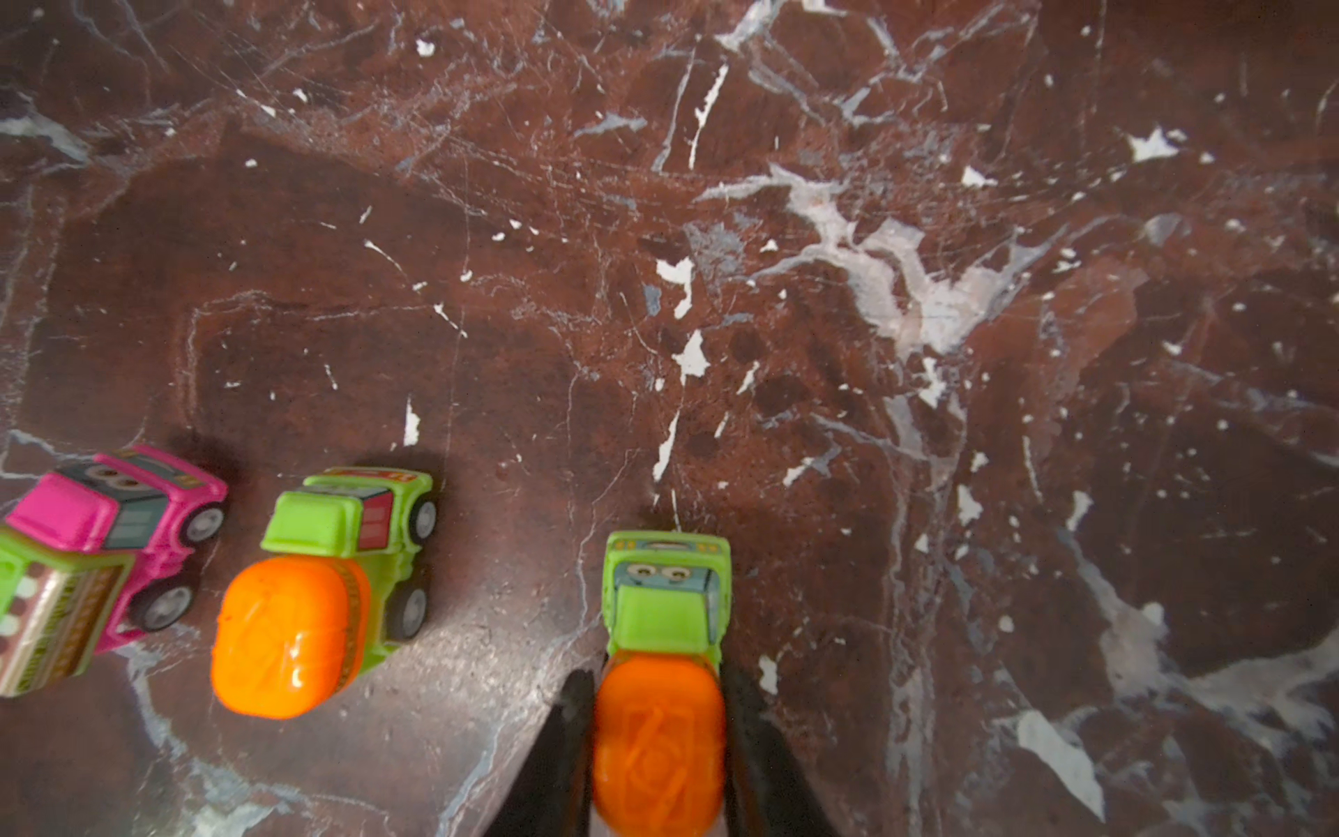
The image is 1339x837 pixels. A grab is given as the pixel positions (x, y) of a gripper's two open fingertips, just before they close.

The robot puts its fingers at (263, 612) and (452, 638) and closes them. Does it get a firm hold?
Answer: Yes

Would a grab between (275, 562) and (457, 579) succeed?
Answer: Yes

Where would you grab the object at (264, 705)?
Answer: [[245, 560], [501, 511]]

